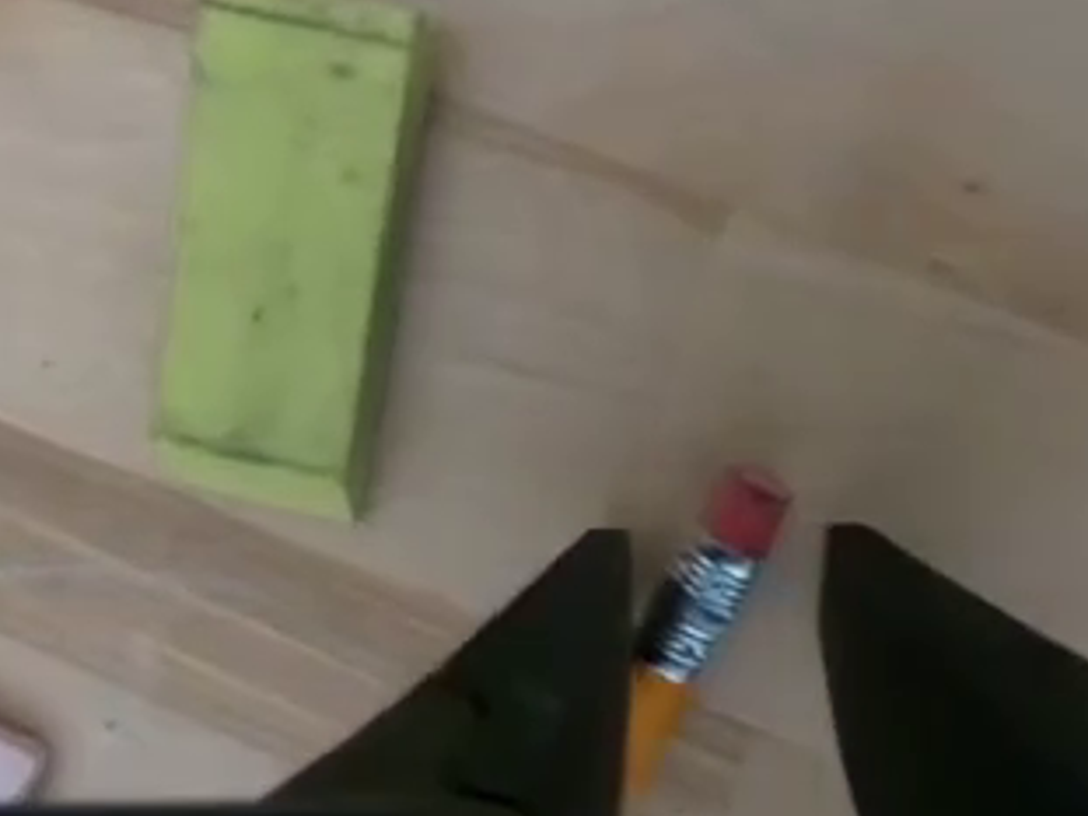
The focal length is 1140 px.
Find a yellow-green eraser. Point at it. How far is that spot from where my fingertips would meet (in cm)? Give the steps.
Where the fingertips would meet: pixel (724, 571), depth ~ 10.9 cm
Yellow-green eraser: pixel (295, 236), depth ~ 8.6 cm
Ahead = object depth - fingertip depth = 8.6 - 10.9 = -2.3 cm
Right of the fingertips ~ -3.5 cm
Down from the fingertips ~ -2.9 cm
Distance = sqrt(ahead**2 + right**2 + down**2) = sqrt((-2.3)**2 + (-3.5)**2 + (-2.9)**2) = 5.1 cm
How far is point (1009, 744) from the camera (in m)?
0.07
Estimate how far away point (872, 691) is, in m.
0.09
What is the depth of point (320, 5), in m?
0.08
